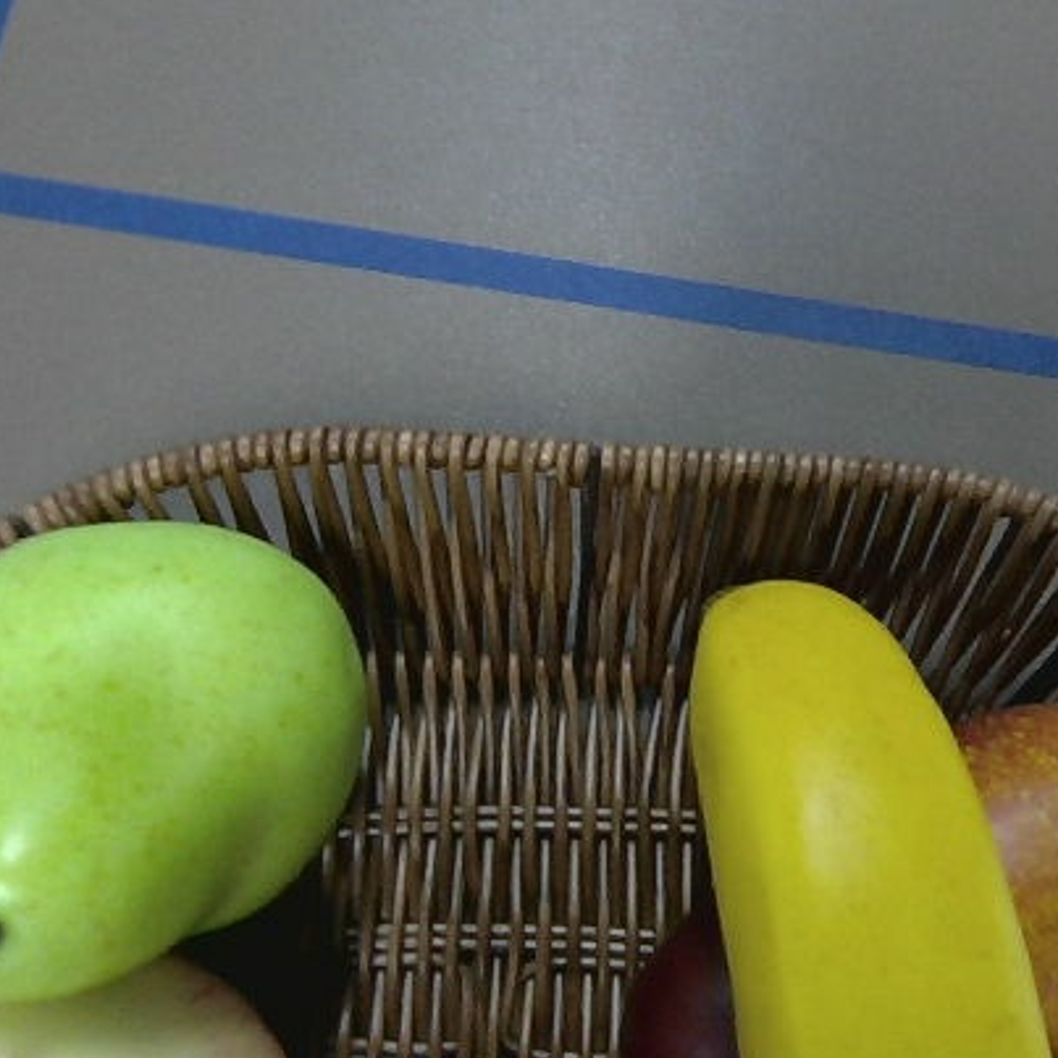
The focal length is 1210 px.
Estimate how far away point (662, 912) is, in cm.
24.6
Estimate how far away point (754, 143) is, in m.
0.291
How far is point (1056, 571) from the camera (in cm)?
23.5
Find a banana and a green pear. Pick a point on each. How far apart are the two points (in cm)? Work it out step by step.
Banana: at (893, 1043), depth ≈ 14.6 cm
Green pear: at (111, 739), depth ≈ 16.5 cm
Gap in the image plane ≈ 10.9 cm
Depth gap = 16.5 - 14.6 = 1.9 cm
Total distance = √(gap in the image plane² + depth gap²) = √(10.9² + 1.9²) = 11.1 cm
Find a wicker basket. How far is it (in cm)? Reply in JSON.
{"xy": [515, 857], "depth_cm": 24.7}
